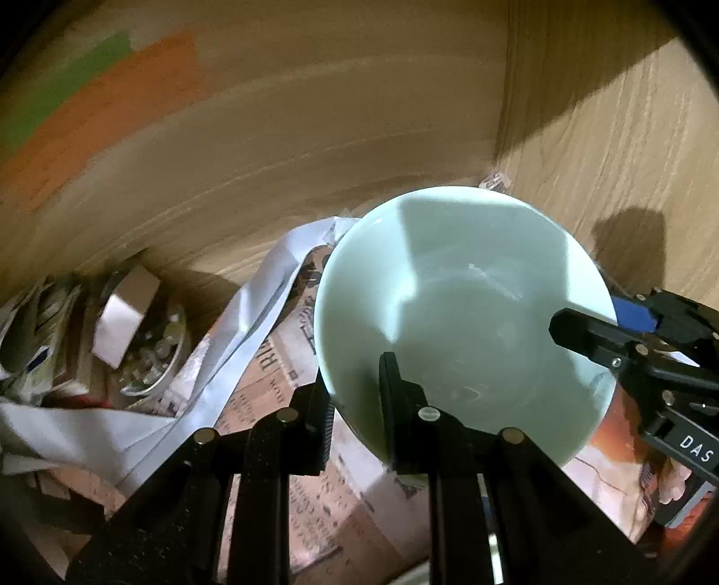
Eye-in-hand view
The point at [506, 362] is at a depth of 13.9cm.
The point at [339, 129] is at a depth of 21.9cm.
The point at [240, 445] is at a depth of 6.8cm.
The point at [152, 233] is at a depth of 19.7cm.
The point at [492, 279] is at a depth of 15.8cm.
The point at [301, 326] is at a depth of 25.0cm.
